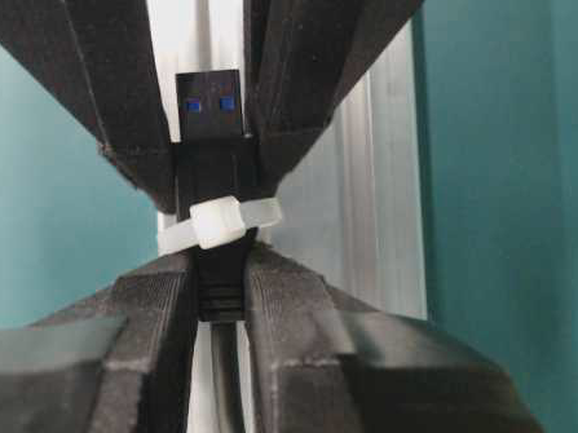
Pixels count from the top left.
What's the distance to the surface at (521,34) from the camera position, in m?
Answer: It's roughly 0.222 m from the lens.
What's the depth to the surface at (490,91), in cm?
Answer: 22.1 cm from the camera.
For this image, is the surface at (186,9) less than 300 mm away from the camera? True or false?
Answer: True
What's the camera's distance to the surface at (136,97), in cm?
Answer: 10.6 cm.
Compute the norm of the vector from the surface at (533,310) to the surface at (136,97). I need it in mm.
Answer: Around 144 mm, point to point.
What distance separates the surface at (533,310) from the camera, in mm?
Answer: I'd estimate 218 mm.
